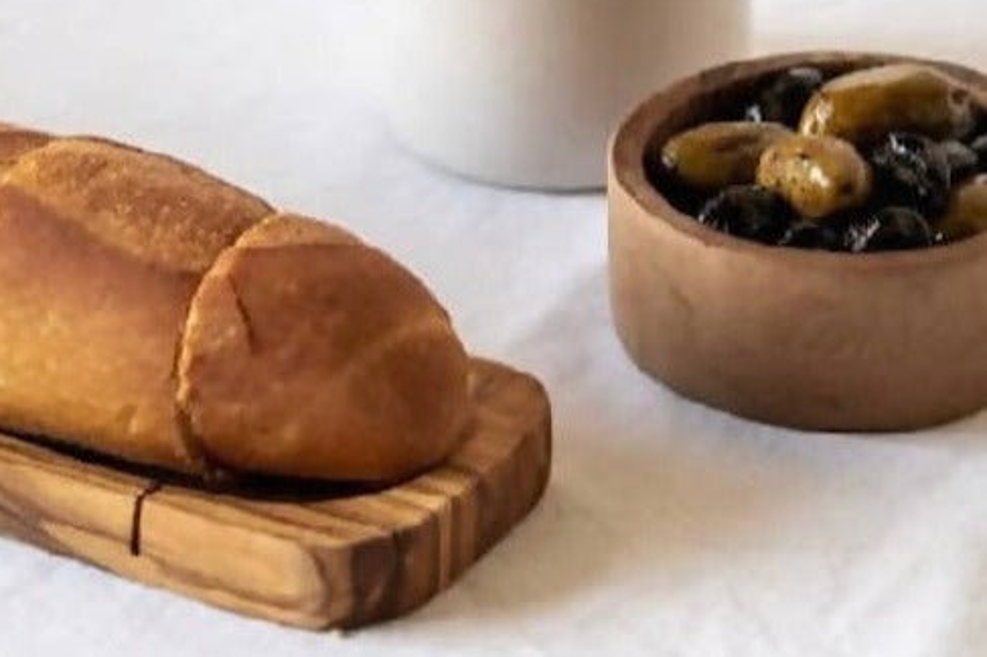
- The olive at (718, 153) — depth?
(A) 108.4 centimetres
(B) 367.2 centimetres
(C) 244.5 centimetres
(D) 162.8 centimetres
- (A)
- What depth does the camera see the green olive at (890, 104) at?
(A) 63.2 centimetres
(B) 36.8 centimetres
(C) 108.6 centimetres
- (C)
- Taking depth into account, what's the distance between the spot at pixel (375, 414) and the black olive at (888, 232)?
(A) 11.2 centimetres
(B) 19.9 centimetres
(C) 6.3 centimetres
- (A)
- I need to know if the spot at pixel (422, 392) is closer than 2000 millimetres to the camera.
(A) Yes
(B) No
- (A)
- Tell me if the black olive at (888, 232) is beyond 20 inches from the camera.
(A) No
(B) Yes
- (B)
